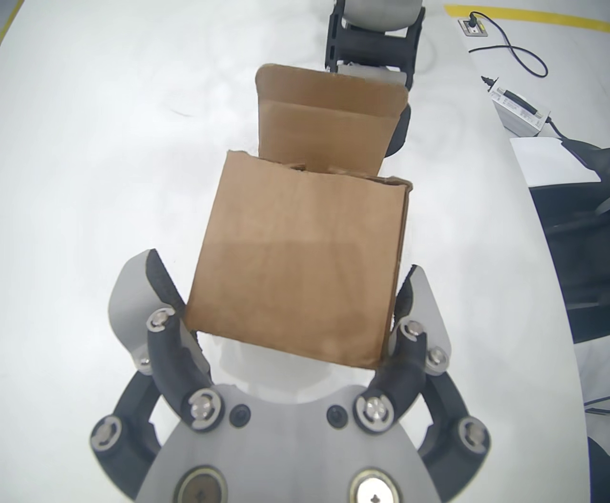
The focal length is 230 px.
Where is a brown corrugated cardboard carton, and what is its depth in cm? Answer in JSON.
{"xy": [297, 266], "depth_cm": 9.0}
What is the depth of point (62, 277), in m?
0.175
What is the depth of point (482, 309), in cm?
16.6
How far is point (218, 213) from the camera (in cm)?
9.8
